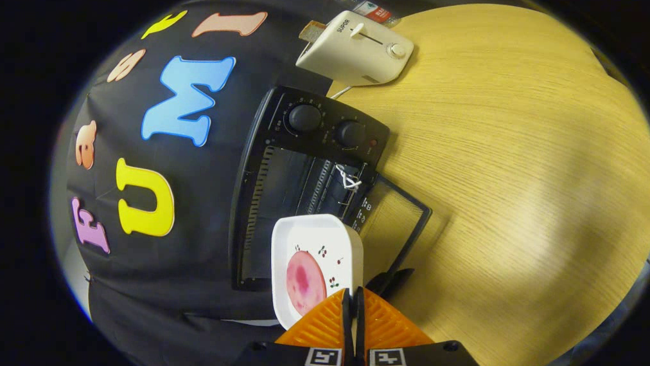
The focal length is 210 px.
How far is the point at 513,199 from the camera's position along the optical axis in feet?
0.417

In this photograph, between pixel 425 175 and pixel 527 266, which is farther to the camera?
pixel 425 175

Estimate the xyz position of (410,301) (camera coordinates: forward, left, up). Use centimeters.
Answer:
(19.0, -9.7, -16.0)

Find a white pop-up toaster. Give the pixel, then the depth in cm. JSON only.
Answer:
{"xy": [357, 51], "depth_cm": 25.0}

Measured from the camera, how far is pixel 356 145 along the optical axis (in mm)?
247

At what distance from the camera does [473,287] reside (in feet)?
0.443

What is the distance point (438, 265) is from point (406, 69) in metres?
0.350

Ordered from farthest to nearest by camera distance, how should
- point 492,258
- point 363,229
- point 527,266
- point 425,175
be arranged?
point 363,229 → point 425,175 → point 492,258 → point 527,266

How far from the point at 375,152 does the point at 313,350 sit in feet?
0.853

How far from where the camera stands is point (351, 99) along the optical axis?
411mm

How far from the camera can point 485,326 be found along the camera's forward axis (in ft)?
0.335

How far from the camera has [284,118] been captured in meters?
0.213

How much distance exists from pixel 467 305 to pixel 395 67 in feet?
1.273

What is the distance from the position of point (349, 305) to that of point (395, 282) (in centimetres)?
12.9

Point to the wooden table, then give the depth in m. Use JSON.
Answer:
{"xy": [521, 195], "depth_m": 0.121}

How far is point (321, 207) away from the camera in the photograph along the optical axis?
0.280 meters

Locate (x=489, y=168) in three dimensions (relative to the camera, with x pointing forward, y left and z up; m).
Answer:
(0.155, -0.158, 0.022)

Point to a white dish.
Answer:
(317,263)

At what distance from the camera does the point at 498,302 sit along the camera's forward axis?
4.10 inches

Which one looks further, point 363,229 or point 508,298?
point 363,229
